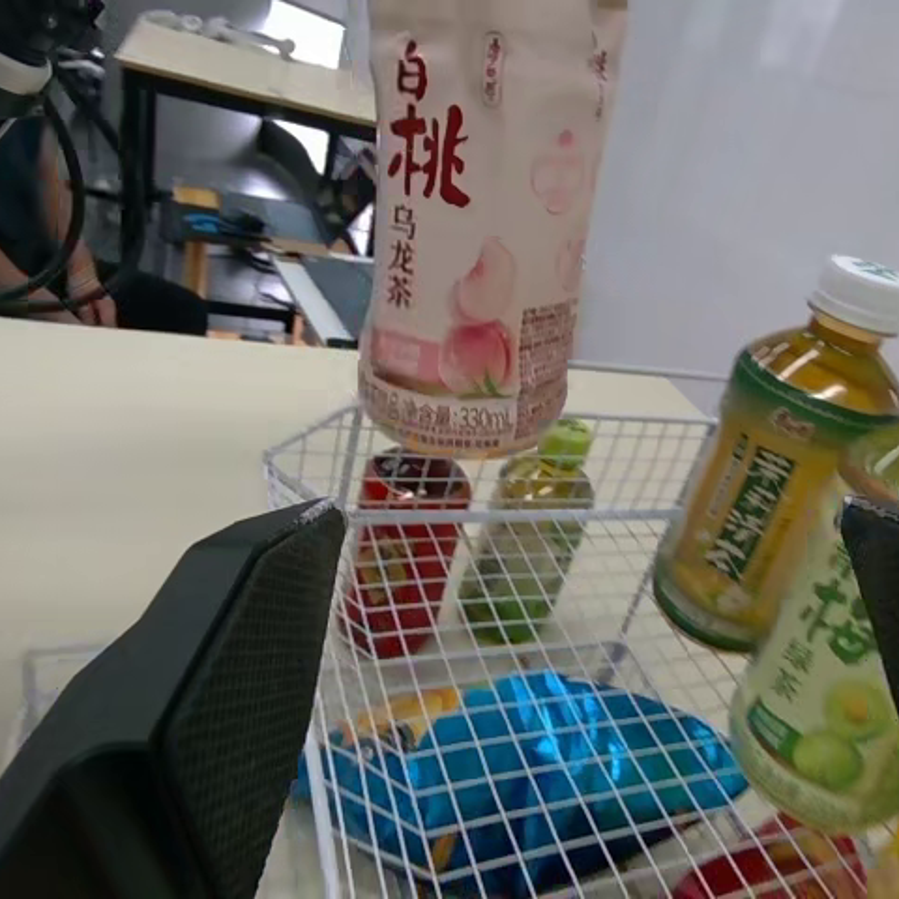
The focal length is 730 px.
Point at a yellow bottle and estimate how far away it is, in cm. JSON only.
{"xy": [813, 384], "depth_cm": 24.7}
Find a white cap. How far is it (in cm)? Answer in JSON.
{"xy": [864, 294], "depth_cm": 24.3}
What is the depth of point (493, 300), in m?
0.195
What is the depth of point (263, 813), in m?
0.072
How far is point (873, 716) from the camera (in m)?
0.209
